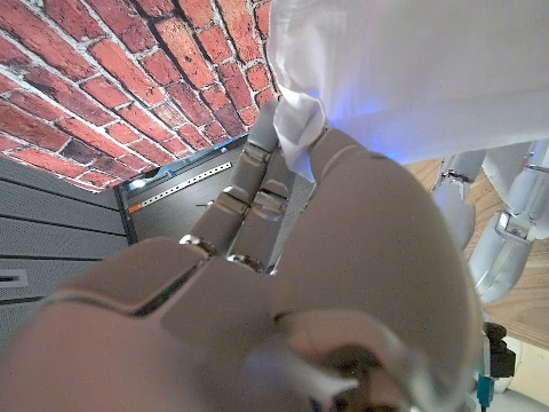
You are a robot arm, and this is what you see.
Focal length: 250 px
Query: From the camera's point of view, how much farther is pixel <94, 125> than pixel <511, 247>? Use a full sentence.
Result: The extra depth of pixel <94, 125> over pixel <511, 247> is 0.586m.
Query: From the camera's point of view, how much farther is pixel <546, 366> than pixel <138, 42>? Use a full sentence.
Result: The extra depth of pixel <546, 366> over pixel <138, 42> is 0.407m.
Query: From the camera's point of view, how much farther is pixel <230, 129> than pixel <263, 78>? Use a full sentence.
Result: The extra depth of pixel <230, 129> over pixel <263, 78> is 0.165m.
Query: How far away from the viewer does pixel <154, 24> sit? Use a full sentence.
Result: The distance between the camera and pixel <154, 24> comes out to 0.553m.
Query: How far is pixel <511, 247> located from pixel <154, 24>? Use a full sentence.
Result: The actual distance between pixel <511, 247> and pixel <154, 24> is close to 0.665m.
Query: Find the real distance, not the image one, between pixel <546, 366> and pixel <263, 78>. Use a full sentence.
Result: The distance from pixel <546, 366> to pixel <263, 78> is 1.643m.
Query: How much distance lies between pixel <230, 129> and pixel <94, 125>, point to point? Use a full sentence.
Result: As the crow flies, pixel <230, 129> to pixel <94, 125> is 0.375m.
